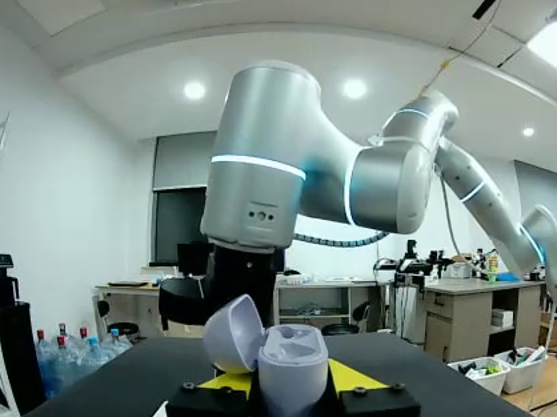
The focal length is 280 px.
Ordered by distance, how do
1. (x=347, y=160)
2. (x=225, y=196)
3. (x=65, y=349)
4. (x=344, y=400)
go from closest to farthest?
(x=344, y=400), (x=225, y=196), (x=347, y=160), (x=65, y=349)

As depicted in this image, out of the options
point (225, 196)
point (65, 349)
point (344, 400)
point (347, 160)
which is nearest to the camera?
point (344, 400)

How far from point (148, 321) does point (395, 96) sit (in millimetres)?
3394

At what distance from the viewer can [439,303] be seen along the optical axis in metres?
1.646

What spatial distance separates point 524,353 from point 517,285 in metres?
0.523

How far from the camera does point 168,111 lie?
8.561 feet

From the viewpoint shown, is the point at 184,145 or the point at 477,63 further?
the point at 184,145

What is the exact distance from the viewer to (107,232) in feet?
8.267

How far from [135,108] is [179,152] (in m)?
0.914

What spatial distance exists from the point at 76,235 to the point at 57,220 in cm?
27.4

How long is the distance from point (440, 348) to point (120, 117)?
3541mm

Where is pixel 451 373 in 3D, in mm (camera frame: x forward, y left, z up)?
(352, -299, -272)

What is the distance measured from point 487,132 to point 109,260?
447.6 cm

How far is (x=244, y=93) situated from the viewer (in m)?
0.254

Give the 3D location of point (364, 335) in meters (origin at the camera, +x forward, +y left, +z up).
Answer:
(0.666, -0.230, -0.332)

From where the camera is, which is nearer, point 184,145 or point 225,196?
point 225,196

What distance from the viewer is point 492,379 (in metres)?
1.016

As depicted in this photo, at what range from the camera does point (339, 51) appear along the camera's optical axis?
6.046ft

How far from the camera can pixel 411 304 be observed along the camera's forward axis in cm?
222.6

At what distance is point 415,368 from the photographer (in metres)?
0.405

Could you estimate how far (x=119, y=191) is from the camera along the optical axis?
9.167ft

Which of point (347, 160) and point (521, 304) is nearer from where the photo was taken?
point (347, 160)

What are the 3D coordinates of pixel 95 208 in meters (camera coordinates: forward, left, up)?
(2.342, 1.795, 0.075)
